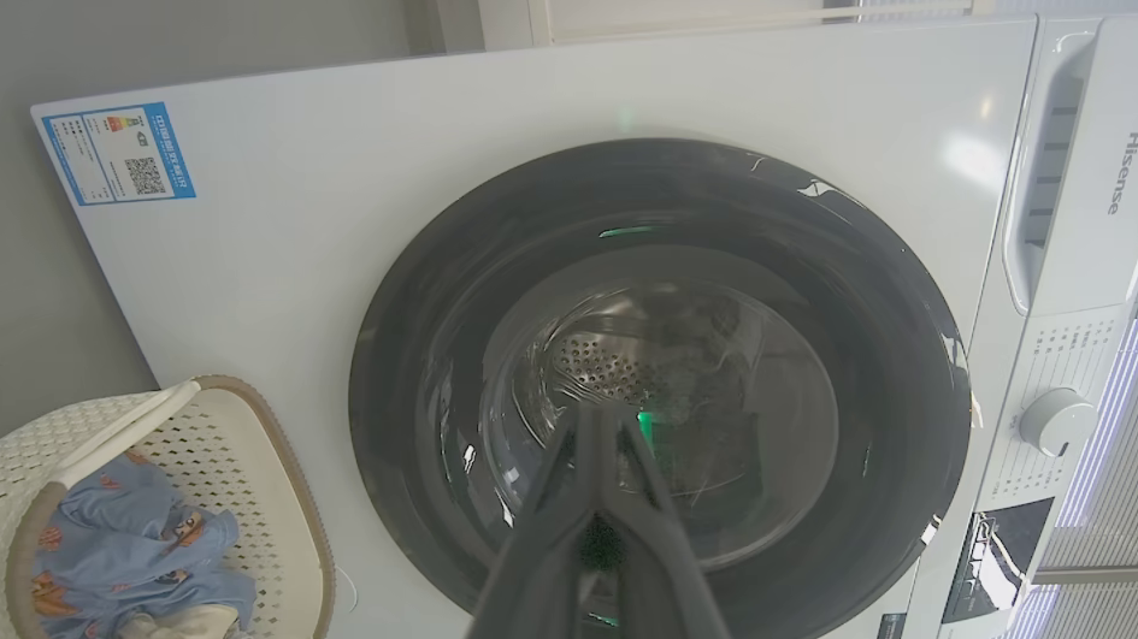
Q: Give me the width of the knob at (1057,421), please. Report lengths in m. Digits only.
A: 0.055
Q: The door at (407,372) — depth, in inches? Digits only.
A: 18.4
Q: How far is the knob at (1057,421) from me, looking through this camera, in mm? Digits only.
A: 486
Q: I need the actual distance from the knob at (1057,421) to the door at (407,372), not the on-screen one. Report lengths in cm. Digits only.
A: 53.7
